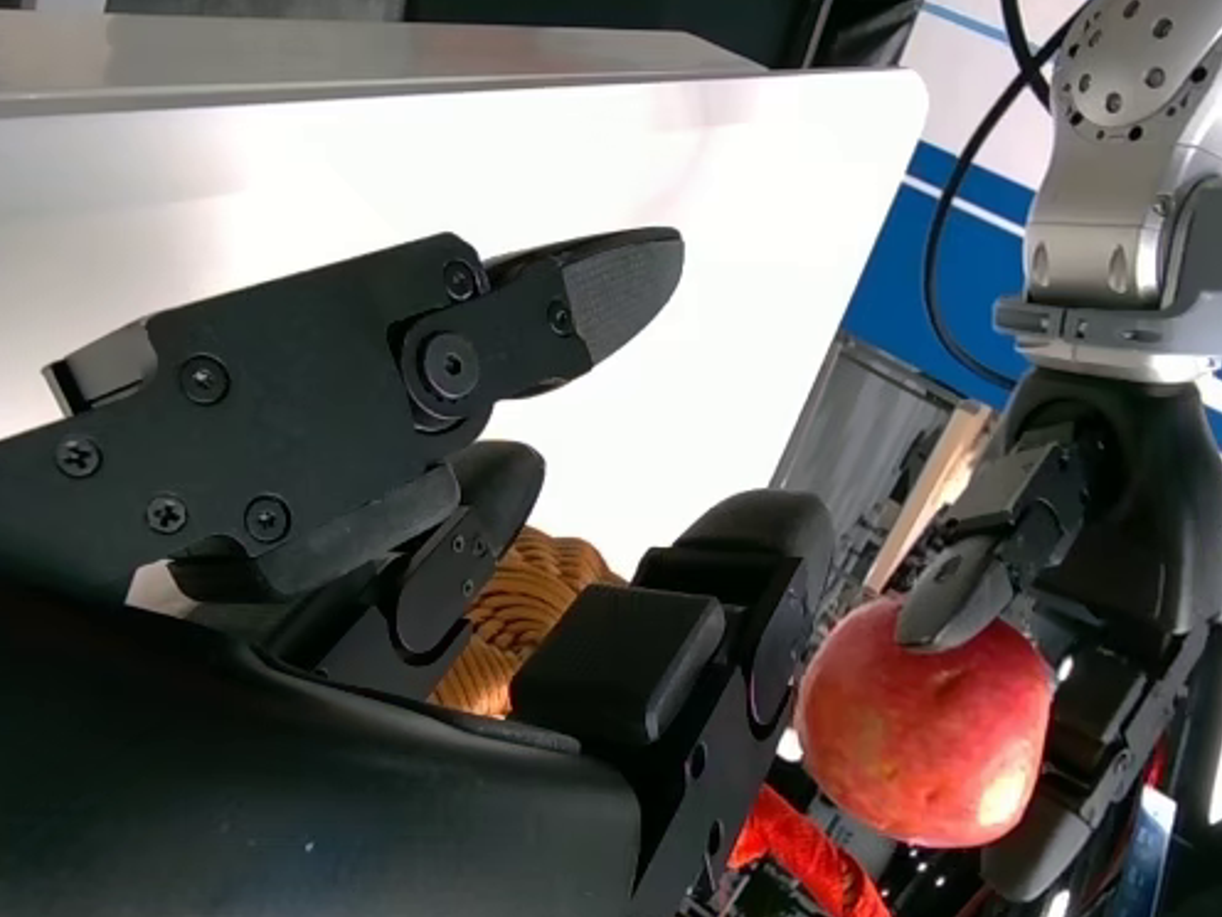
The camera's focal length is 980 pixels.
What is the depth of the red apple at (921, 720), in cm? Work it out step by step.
True size ≈ 5.9 cm
Endpoints: (895, 836), (937, 653)
Size in the image = √((937 - 895)² + (836 - 653)²) = 188 px
Distance = focal length × true size / size in the image = 980 × 5.9 / 188 = 30.8 cm
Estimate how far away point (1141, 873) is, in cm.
445.0
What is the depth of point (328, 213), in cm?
21.1
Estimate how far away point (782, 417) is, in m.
0.74
